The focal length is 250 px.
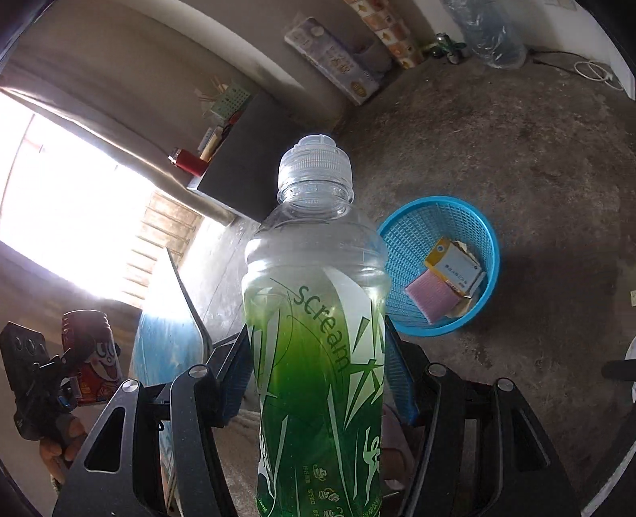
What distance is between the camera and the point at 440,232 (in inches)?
18.56

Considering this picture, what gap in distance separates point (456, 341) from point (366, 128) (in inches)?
35.93

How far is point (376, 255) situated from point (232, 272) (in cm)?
132.9

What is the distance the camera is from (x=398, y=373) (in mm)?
80

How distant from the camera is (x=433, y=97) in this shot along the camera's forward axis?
0.761m

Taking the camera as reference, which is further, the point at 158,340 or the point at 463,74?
the point at 463,74

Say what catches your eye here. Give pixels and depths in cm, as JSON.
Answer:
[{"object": "small yellow-and-white box", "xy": [455, 267], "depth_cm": 44.4}, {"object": "green-labelled plastic bottle", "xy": [319, 339], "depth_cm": 7.9}]

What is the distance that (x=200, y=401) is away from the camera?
6.0 cm

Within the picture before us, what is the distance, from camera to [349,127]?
3.460ft

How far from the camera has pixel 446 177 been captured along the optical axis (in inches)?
24.74

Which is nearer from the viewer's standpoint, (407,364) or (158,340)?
(407,364)

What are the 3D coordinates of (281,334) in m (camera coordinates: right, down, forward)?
(-0.012, 0.026, 0.081)

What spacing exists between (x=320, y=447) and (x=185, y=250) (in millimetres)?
2536

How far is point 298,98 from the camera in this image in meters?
1.095

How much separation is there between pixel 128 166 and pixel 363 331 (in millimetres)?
1456

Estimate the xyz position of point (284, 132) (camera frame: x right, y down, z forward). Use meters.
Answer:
(-0.165, -0.628, 1.119)

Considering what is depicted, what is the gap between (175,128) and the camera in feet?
3.345

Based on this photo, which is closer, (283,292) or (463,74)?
(283,292)
